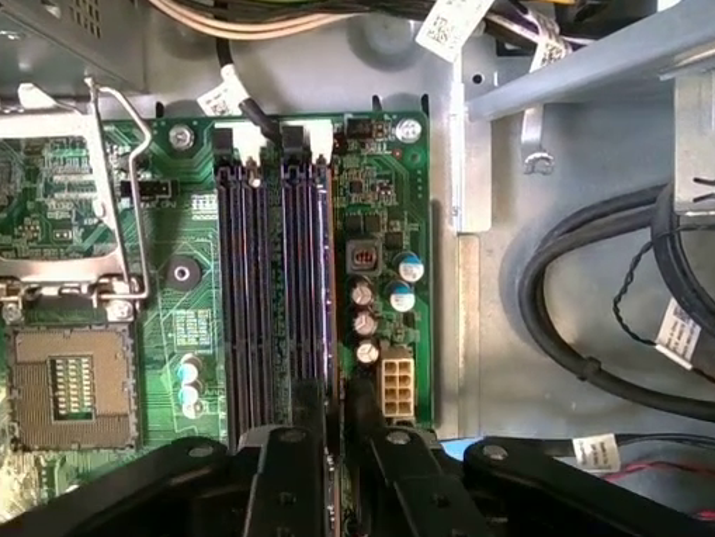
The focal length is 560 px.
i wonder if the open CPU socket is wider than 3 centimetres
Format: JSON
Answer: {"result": true}
